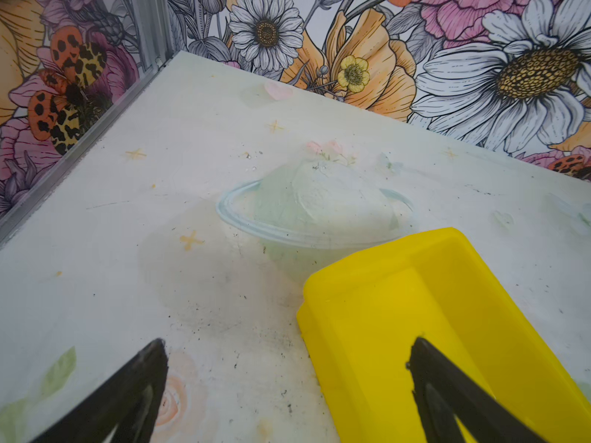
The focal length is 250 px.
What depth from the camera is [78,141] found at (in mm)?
357

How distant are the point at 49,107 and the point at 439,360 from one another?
1.478 ft

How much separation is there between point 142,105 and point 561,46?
2.101ft

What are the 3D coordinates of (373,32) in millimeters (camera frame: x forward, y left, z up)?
(406, -129, 292)

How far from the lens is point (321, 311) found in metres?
0.189

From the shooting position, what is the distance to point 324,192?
1.170 ft

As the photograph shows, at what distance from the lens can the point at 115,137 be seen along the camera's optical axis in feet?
1.064

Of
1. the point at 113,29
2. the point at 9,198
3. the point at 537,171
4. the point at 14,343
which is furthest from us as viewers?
the point at 537,171

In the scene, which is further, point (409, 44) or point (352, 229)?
point (409, 44)

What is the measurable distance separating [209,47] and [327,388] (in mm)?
550

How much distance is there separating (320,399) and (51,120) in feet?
1.428

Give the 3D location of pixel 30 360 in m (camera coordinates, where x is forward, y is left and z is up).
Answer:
(0.196, 0.210, -0.103)

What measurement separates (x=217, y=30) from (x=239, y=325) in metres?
0.478

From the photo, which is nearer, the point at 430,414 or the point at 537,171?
the point at 430,414

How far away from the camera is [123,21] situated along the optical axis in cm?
38.2

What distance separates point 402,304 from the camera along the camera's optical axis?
11.17 inches

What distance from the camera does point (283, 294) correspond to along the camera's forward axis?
26.6 cm

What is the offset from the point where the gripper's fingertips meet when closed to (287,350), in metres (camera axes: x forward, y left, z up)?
(0.143, 0.005, -0.066)

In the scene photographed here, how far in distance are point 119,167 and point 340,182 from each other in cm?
29.4

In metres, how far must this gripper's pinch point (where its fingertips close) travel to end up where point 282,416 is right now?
0.156

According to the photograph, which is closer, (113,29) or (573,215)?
(113,29)

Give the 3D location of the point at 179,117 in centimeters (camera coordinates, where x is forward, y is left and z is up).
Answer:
(37.4, 17.7, 14.9)

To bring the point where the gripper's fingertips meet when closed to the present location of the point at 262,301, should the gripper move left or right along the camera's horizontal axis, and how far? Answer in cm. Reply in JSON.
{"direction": "left", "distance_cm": 3.2}

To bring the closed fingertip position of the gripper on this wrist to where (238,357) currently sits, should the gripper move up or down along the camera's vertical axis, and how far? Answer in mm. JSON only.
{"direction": "down", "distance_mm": 67}

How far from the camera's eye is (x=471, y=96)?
45.1 cm

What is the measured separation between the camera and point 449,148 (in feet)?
1.557

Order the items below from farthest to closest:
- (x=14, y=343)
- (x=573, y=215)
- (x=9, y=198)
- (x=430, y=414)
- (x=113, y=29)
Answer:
(x=573, y=215), (x=113, y=29), (x=9, y=198), (x=14, y=343), (x=430, y=414)
